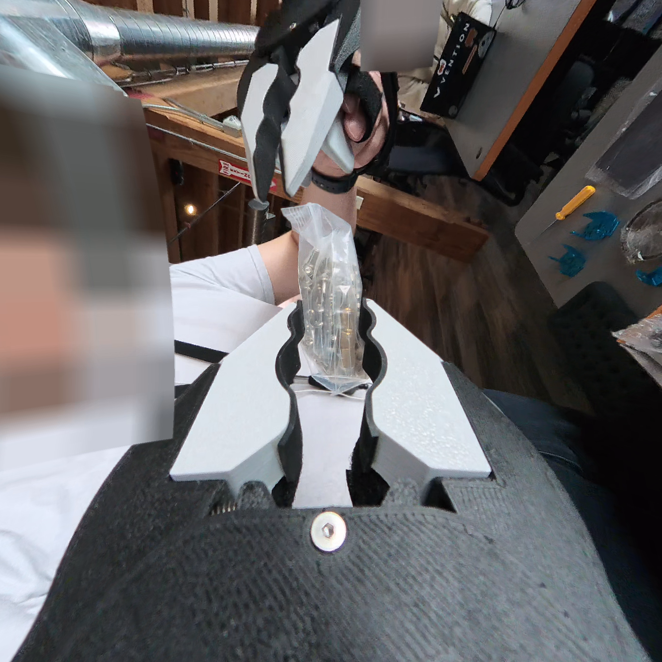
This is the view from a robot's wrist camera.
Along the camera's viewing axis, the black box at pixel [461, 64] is 120.4 cm out.
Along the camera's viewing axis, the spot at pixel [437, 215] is 224.9 cm out.
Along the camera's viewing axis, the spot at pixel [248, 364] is 9.3 cm out.
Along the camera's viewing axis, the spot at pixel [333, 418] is 33.0 cm out.
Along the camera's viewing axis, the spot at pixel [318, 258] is 12.7 cm out.
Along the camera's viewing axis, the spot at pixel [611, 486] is 34.9 cm out.
